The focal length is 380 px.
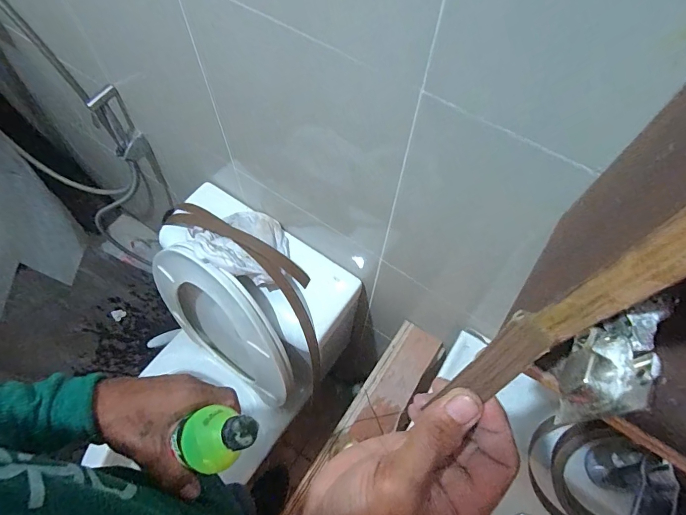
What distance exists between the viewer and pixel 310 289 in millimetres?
665

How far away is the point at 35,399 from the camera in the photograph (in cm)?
35.3

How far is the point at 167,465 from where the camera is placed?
376 millimetres

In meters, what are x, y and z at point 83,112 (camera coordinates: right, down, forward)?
(-0.768, -0.430, 1.138)

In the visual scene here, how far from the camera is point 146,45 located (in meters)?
0.785

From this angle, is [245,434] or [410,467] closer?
[410,467]

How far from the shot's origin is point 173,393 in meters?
0.402

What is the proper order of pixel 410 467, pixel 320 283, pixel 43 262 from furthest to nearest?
pixel 43 262 > pixel 320 283 > pixel 410 467

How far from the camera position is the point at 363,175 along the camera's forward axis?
0.728 m

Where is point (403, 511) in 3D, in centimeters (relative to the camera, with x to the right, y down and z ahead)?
(3.2, 13.4, 20.3)

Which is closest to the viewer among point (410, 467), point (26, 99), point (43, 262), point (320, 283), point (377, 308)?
point (410, 467)

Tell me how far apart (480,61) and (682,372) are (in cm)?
46.5

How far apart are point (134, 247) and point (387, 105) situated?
3.986 ft

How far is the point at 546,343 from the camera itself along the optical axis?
202mm

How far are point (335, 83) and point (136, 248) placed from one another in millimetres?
1176

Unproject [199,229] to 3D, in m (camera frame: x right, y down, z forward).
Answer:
(-0.245, -0.048, 0.656)

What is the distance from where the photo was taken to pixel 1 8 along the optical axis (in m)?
0.752

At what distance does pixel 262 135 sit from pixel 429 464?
631 millimetres

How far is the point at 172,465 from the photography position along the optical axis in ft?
1.242

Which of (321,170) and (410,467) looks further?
(321,170)

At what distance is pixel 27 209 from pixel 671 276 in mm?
1344

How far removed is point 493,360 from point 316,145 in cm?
59.3
